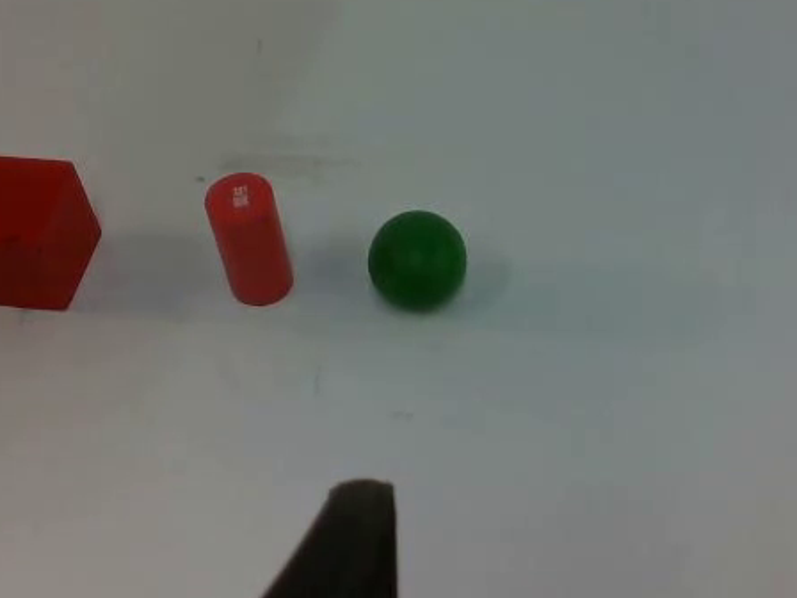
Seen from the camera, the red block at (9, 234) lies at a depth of 17.9 inches.
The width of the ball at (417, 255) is 1.6 inches.
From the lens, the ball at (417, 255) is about 18.1 inches away.
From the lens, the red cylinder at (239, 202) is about 17.6 inches away.
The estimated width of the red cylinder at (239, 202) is 1.1 inches.
